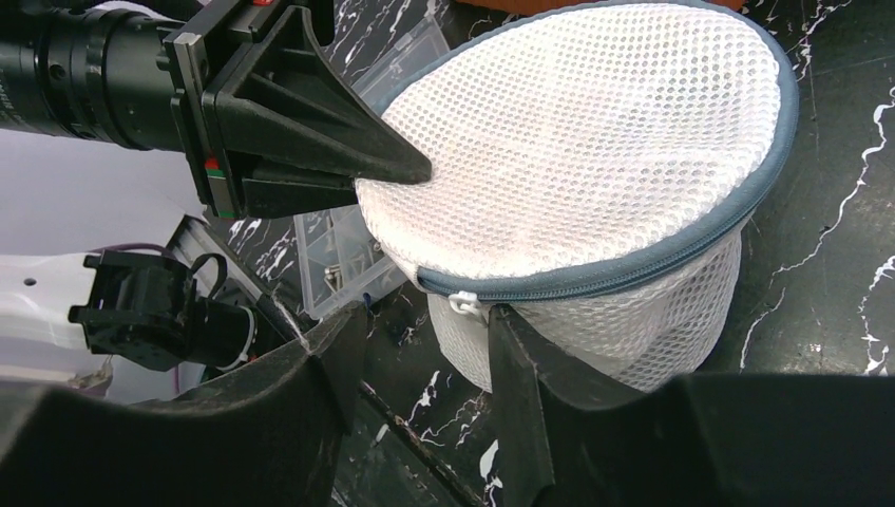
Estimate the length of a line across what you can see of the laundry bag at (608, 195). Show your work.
Physical size ≈ 13.4 cm
Edge pixels: (358, 195), (765, 195)
Size in pixels = 765 − 358 = 407 px
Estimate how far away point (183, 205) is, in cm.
67.4
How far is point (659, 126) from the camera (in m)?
0.158
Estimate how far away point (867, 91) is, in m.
0.231
